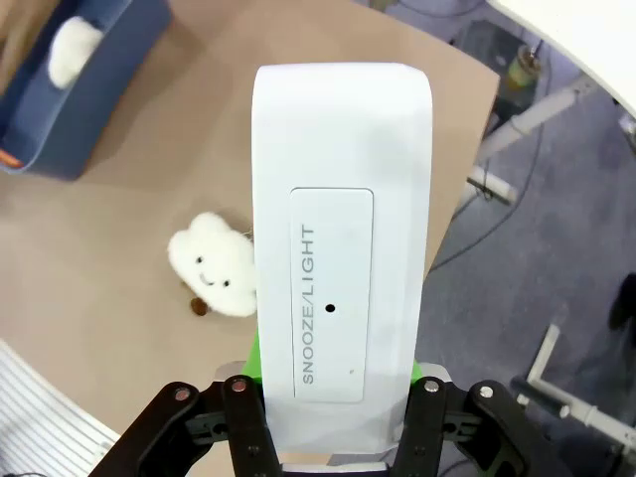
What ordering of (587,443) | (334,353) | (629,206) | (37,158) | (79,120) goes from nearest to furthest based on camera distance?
(334,353) < (37,158) < (79,120) < (587,443) < (629,206)

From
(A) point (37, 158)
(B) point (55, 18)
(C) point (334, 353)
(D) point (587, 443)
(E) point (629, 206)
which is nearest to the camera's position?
(C) point (334, 353)

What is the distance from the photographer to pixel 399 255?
3.57 inches

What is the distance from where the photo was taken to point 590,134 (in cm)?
130.2

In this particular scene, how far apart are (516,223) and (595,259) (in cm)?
48.2

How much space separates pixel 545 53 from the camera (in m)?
1.309

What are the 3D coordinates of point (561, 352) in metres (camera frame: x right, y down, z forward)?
(1.036, 0.457, 1.244)

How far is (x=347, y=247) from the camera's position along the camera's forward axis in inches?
3.56

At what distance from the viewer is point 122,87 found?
0.344 metres

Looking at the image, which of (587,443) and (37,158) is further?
(587,443)

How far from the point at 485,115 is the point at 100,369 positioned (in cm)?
53.7

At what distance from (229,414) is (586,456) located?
1.960 meters

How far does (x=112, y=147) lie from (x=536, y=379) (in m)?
1.521

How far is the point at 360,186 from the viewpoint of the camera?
0.087 meters

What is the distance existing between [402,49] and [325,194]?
37.4 cm

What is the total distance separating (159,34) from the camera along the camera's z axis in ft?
1.159

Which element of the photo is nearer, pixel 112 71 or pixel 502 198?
pixel 112 71

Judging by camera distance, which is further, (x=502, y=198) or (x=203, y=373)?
(x=502, y=198)

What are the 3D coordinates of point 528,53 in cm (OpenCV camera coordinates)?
(54.9, -50.6, 73.7)

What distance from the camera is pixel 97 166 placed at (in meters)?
0.356

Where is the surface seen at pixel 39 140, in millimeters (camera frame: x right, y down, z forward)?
(-366, -137, 352)

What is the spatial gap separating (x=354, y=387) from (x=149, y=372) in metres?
0.328

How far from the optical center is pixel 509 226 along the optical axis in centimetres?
127.0
